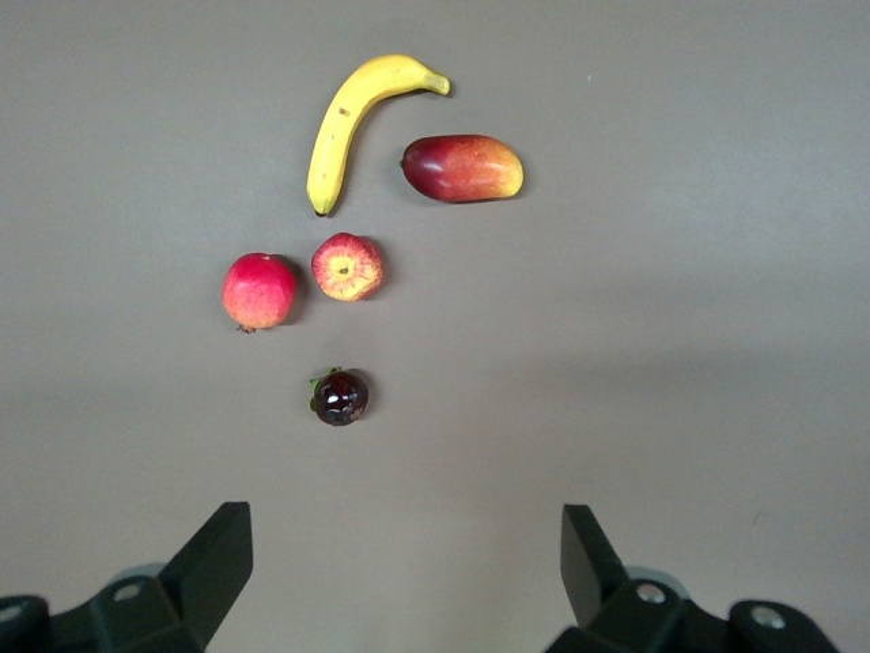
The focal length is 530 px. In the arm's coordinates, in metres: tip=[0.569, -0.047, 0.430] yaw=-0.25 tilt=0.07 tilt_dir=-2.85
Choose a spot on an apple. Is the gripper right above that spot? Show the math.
Apple: at (345, 264)
Spot straight below the gripper: (455, 338)
Gap right in the image ≈ -0.106 m
Gap up in the image ≈ 0.084 m
Image right, in the arm's axes = (cos(yaw), sin(yaw)) = (cos(-0.25), sin(-0.25)) = (0.969, -0.247)
Image up, in the arm's axes = (-sin(yaw), cos(yaw)) = (0.247, 0.969)
Move = gap right × image right + gap up × image up = -0.106 × (0.969, -0.247) + 0.084 × (0.247, 0.969) = (-0.082, 0.108) m
Target = tip + move = (0.569, -0.047) + (-0.082, 0.108) = (0.487, 0.061) m
Distance to move = √((-0.082)² + 0.108²) = 0.136 m
Lined up (within 0.02 m)? 0.136 ≥ 0.02, so no
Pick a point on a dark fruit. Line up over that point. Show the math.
Dark fruit: at (340, 400)
Spot straight below the gripper: (455, 338)
Gap right in the image ≈ -0.122 m
Gap up in the image ≈ -0.060 m
Image right, in the arm's axes = (cos(yaw), sin(yaw)) = (cos(-0.25), sin(-0.25)) = (0.969, -0.247)
Image up, in the arm's axes = (-sin(yaw), cos(yaw)) = (0.247, 0.969)
Move = gap right × image right + gap up × image up = -0.122 × (0.969, -0.247) + (-0.060) × (0.247, 0.969) = (-0.133, -0.028) m
Target = tip + move = (0.569, -0.047) + (-0.133, -0.028) = (0.436, -0.075) m
Distance to move = √((-0.133)² + (-0.028)²) = 0.136 m
Already lined up (within 0.02 m)? 0.136 ≥ 0.02, so no
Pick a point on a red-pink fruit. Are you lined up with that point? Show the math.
Red-pink fruit: at (261, 282)
Spot straight below the gripper: (455, 338)
Gap right in the image ≈ -0.193 m
Gap up in the image ≈ 0.068 m
Image right, in the arm's axes = (cos(yaw), sin(yaw)) = (cos(-0.25), sin(-0.25)) = (0.969, -0.247)
Image up, in the arm's axes = (-sin(yaw), cos(yaw)) = (0.247, 0.969)
Move = gap right × image right + gap up × image up = -0.193 × (0.969, -0.247) + 0.068 × (0.247, 0.969) = (-0.170, 0.114) m
Target = tip + move = (0.569, -0.047) + (-0.170, 0.114) = (0.399, 0.067) m
Distance to move = √((-0.170)² + 0.114²) = 0.205 m
Lined up (within 0.02 m)? 0.205 ≥ 0.02, so no
